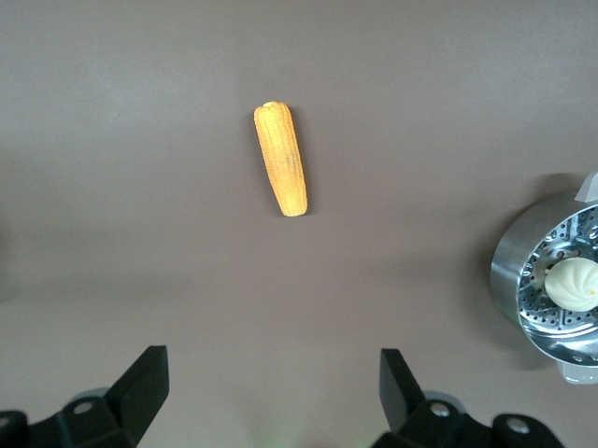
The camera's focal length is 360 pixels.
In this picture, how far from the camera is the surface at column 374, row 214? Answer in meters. 0.535 meters from the camera.
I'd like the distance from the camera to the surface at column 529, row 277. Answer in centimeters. Roughly 54.8 centimeters from the viewpoint.
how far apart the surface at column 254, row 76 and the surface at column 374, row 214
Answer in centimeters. About 25.8 centimeters, straight-line.
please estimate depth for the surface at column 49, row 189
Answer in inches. About 21.3 inches from the camera.
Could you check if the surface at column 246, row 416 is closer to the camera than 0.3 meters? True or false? false
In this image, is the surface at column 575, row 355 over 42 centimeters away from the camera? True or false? true
